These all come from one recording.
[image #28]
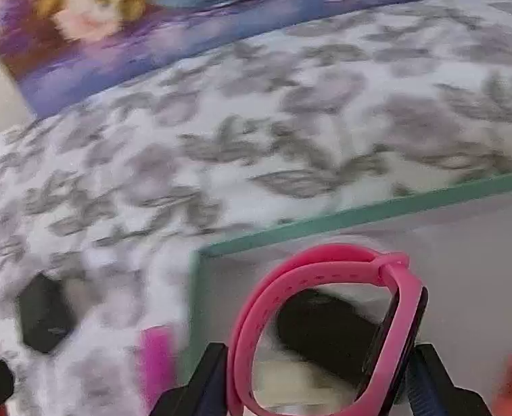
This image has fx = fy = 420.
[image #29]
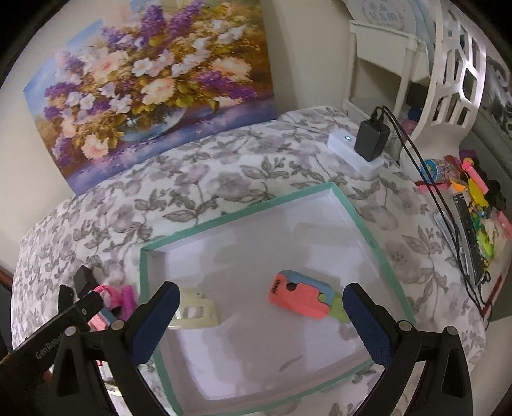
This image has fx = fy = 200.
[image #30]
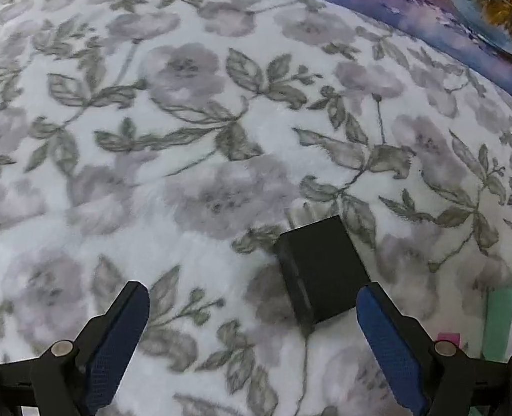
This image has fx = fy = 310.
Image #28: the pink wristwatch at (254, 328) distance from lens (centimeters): 11.8
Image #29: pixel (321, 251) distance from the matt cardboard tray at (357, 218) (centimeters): 6.6
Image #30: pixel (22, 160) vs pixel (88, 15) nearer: pixel (22, 160)
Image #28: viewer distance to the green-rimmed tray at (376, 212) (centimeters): 22.5
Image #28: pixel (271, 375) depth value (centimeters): 19.0
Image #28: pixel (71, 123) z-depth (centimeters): 46.4
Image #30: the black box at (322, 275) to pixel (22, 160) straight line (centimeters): 21.8
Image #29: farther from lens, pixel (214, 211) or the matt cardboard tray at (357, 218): pixel (214, 211)
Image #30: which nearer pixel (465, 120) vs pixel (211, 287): pixel (211, 287)
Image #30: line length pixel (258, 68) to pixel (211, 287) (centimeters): 16.8
